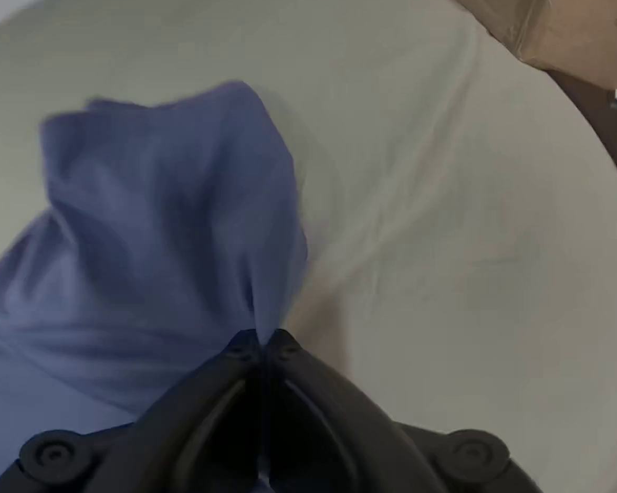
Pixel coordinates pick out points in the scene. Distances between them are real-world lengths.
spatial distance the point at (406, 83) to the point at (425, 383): 18.4cm.
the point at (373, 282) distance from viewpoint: 12.5cm.
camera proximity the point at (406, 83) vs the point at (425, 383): The point at (425, 383).
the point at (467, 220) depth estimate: 13.9cm.
